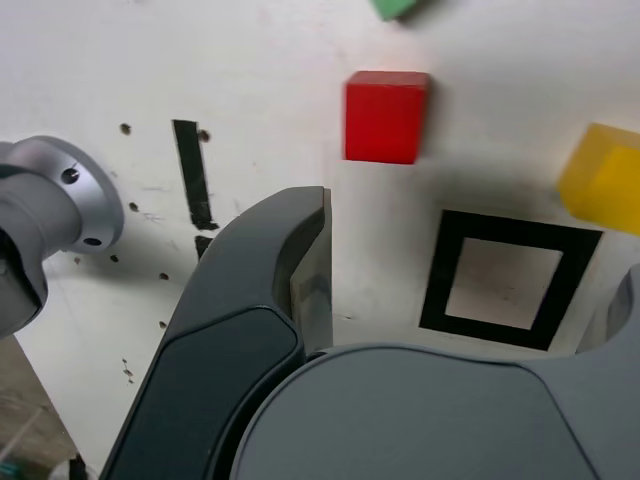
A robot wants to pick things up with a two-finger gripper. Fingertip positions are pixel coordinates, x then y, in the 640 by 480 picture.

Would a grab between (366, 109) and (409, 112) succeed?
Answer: No

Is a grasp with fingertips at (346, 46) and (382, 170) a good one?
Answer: Yes

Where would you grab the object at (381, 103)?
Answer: [[334, 109], [444, 112]]

